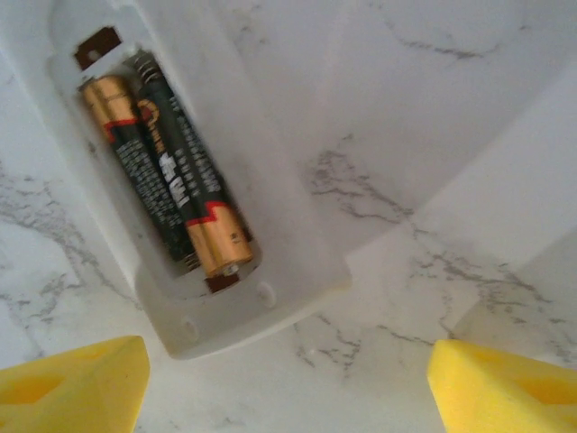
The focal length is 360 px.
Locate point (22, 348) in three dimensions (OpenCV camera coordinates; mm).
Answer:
(-87, 42, 115)

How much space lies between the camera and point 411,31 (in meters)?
0.082

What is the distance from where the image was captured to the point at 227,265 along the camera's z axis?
71 millimetres

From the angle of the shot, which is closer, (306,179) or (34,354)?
(306,179)

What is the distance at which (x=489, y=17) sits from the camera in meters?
0.079

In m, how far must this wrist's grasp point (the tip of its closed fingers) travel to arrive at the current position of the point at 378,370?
0.025

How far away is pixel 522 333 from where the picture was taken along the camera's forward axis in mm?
89

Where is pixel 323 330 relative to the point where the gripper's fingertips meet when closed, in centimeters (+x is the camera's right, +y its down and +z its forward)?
(0.9, -0.6, 0.4)

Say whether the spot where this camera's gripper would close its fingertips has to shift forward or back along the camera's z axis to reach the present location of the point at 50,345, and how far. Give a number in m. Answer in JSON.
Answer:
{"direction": "forward", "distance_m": 0.020}

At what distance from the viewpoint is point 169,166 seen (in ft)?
0.238

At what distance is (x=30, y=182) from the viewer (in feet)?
0.342

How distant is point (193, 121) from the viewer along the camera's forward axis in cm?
7.1

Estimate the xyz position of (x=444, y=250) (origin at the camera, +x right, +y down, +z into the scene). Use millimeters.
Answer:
(39, 8, 88)

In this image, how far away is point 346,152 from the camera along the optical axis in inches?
3.48

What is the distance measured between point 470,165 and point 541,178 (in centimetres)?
1.6

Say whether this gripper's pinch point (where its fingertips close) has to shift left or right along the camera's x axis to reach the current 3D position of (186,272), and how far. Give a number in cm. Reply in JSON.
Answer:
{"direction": "left", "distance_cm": 2.3}

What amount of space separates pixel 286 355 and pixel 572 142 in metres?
0.088

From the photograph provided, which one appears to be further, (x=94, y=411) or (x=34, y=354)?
(x=34, y=354)

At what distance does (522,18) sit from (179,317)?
10.0cm

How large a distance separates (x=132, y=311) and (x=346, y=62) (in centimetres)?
9.1

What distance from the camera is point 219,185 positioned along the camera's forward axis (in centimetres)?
7.2

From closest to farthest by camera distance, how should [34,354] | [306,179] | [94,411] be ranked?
[94,411] < [306,179] < [34,354]

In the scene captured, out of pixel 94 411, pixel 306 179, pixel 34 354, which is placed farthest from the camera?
pixel 34 354

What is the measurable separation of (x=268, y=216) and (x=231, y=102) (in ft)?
0.079

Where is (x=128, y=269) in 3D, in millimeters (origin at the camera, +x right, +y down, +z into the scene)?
(-36, 11, 81)

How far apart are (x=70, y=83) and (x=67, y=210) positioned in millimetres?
43
